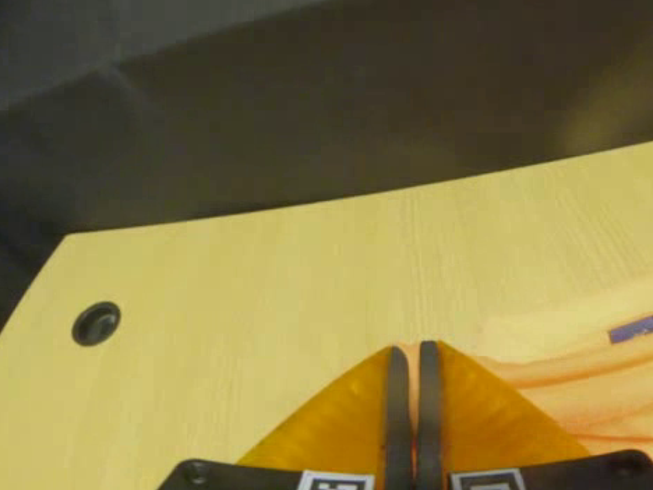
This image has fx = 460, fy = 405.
**Report the depth value at the pale wooden desk at (x=243, y=298). Report lengths in inches. Return JSON.**
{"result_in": 12.9}

**distance camera the point at (x=515, y=307)
Report lengths in inches. Return JSON.**
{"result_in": 9.7}

**Estimate depth: the point at (x=302, y=369). Report lengths in inches. Return JSON.**
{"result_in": 10.4}

**Range to the point at (x=201, y=154), in inches? Return JSON.**
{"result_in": 15.4}

